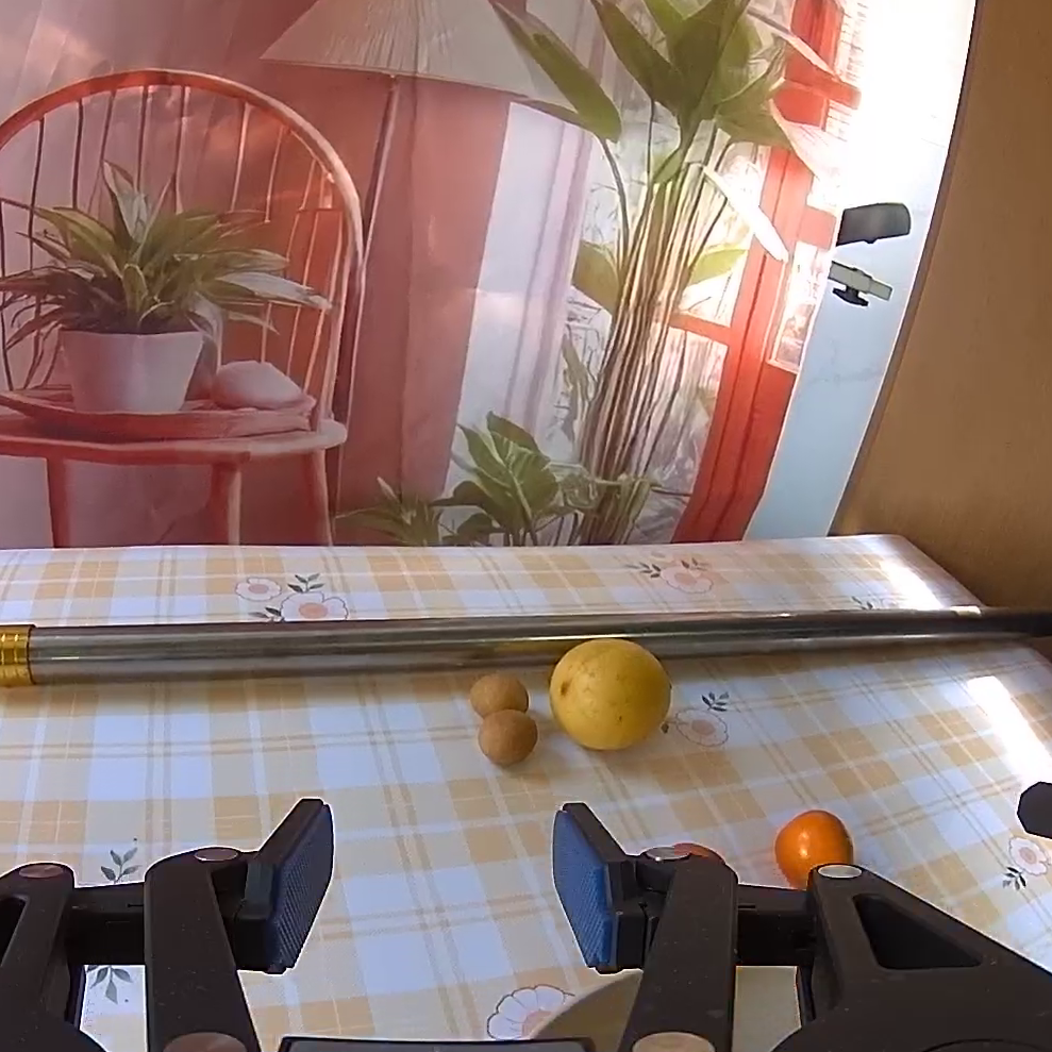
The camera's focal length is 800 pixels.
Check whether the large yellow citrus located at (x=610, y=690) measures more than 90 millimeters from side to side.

no

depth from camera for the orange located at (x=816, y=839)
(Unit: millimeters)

318 millimeters

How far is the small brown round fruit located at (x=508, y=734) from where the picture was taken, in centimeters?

36.9 centimeters

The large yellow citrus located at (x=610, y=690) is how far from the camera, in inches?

14.4 inches

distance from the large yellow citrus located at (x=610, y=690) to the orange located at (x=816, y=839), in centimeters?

12.0 centimeters

